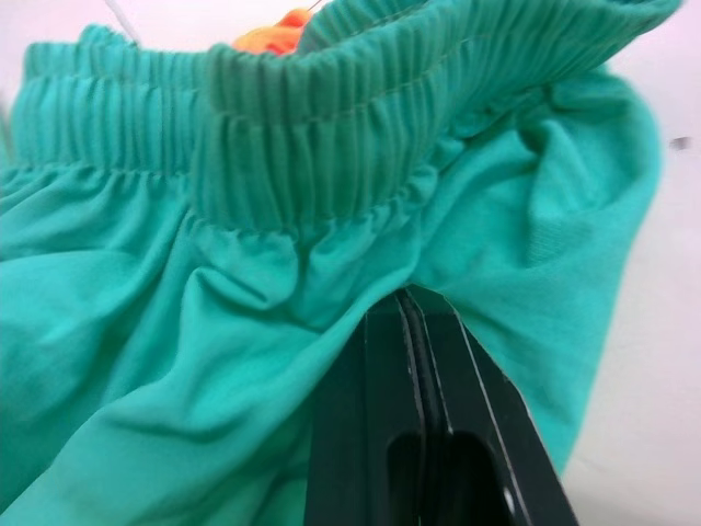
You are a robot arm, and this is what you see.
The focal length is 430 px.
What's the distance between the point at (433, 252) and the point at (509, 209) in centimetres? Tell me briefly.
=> Just about 2.1cm.
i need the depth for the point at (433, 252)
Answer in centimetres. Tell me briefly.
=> Close to 9.5cm.
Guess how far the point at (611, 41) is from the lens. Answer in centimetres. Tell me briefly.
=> Approximately 9.4cm.
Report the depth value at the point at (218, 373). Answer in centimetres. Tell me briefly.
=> Depth: 7.5cm.
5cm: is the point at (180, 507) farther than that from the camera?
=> Yes.
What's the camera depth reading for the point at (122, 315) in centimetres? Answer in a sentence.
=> I'd estimate 8.7cm.
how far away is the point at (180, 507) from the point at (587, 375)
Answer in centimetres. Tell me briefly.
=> Estimated: 7.6cm.
